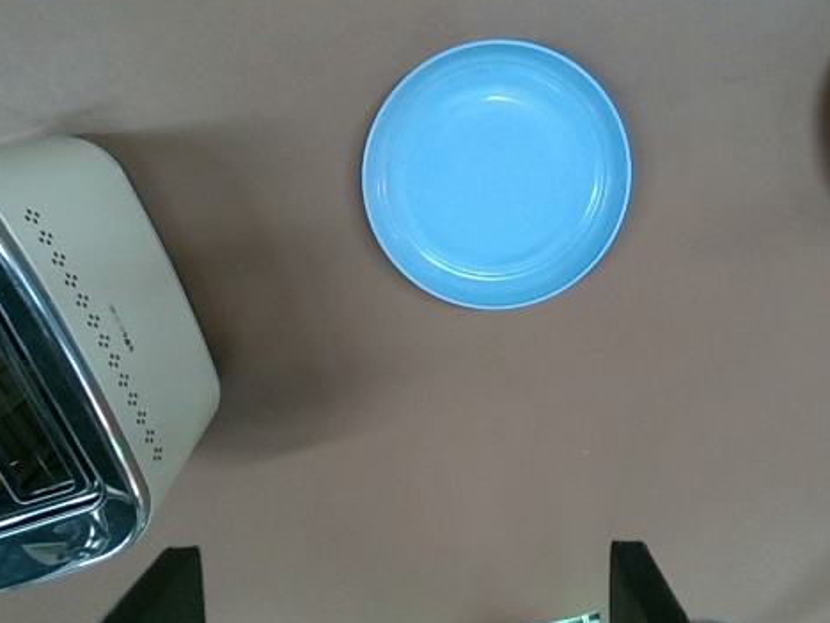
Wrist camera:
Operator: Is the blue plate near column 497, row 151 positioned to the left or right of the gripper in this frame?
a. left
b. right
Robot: b.
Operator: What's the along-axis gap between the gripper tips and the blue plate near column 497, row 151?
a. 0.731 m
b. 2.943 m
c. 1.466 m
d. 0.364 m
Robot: d.
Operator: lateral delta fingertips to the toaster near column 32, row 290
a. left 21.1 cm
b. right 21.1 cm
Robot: a.
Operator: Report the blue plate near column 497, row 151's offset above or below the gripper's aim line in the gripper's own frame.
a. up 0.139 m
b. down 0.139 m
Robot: a.
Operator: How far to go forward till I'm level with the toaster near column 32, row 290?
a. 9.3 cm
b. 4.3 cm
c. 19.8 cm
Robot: c.
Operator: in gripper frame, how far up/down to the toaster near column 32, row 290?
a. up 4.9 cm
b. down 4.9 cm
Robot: a.
